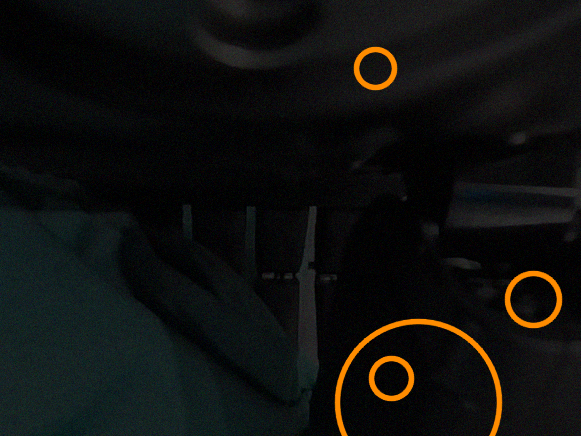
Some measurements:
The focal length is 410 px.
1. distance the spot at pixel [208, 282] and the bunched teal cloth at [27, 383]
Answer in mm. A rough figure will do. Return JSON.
{"result_mm": 41}
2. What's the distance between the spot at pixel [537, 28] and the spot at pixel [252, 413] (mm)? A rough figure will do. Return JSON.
{"result_mm": 74}
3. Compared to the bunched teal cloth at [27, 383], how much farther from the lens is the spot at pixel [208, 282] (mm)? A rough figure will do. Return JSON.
{"result_mm": 30}
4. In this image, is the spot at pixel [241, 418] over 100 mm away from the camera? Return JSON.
{"result": false}
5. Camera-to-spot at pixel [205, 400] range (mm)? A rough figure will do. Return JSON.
{"result_mm": 74}
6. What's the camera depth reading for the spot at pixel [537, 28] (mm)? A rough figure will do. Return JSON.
{"result_mm": 45}
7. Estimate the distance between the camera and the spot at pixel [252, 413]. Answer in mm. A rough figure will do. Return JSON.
{"result_mm": 80}
